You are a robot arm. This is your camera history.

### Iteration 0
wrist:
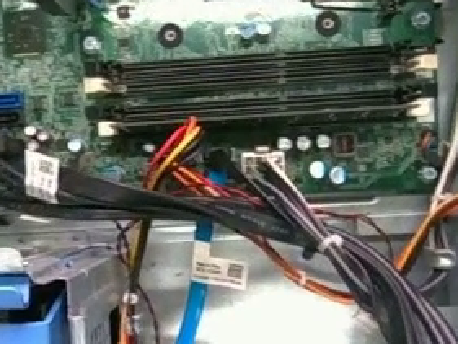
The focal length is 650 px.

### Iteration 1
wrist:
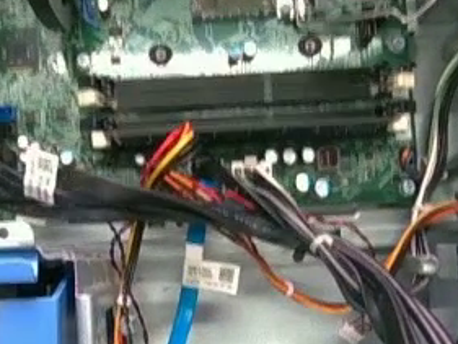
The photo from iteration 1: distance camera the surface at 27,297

The depth is 7 inches.

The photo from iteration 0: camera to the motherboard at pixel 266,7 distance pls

Approximately 13 inches.

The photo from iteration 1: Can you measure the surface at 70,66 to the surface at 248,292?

That's roughly 6 inches.

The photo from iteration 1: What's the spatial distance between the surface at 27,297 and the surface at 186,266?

Somewhere around 4 inches.

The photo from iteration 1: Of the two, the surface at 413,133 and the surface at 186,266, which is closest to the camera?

The surface at 186,266 is closer.

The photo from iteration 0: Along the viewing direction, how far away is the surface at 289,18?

The surface at 289,18 sits about 13 inches away.

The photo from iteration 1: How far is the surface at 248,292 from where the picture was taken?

It's roughly 13 inches from the lens.

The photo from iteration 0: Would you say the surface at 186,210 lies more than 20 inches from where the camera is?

no

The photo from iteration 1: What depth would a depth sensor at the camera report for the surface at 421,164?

Estimated at 13 inches.

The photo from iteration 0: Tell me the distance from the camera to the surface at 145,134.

About 12 inches.

